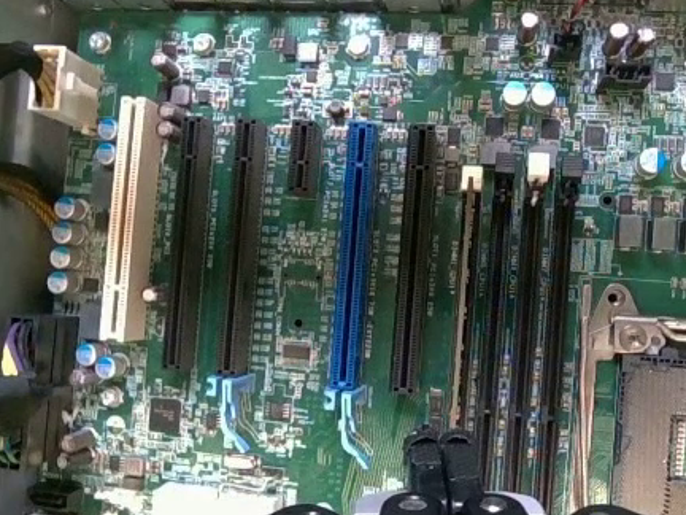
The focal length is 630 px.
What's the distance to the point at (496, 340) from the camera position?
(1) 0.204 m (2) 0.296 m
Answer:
1
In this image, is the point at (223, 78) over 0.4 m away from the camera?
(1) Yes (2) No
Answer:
2
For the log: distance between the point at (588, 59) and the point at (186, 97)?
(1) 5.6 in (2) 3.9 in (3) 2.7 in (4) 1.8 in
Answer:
1
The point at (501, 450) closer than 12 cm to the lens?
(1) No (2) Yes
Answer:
1
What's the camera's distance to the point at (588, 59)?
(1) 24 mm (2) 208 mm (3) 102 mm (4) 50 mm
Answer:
2
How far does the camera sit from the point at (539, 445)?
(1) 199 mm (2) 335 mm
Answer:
1
